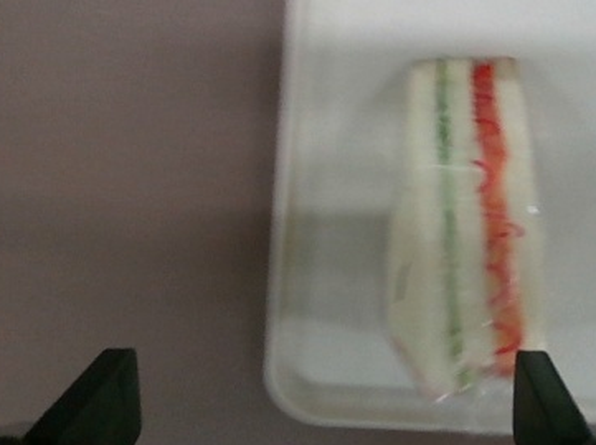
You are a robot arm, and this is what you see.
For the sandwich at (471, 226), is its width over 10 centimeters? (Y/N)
N.
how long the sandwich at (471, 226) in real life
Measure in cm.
14.2 centimeters.
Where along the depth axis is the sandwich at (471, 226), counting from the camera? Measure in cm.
24.8 centimeters.
